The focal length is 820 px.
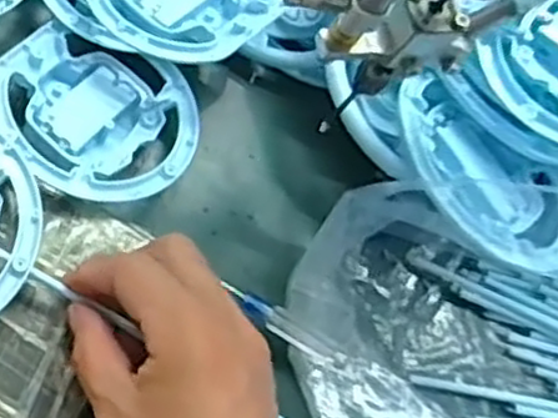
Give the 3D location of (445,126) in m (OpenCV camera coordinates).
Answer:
(0.074, -0.041, 0.426)

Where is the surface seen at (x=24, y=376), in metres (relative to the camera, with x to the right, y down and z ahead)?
(-0.106, 0.071, 0.342)

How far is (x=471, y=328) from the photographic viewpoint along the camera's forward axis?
0.46 metres

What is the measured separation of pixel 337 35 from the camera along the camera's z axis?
1.093 ft

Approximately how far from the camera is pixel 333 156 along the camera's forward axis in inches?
18.93

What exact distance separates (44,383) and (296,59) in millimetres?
216

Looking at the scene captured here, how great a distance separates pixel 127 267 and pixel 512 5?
17.5 cm

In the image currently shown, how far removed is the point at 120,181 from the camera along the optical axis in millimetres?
385

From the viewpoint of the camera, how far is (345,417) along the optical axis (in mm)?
413

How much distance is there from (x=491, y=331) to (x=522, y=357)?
0.060ft

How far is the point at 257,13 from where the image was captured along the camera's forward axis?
1.380 ft

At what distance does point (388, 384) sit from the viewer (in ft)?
1.39

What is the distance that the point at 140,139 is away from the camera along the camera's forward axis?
40.6 cm

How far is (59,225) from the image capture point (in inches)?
14.56

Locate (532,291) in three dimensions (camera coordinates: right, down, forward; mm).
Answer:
(118, 38, 469)
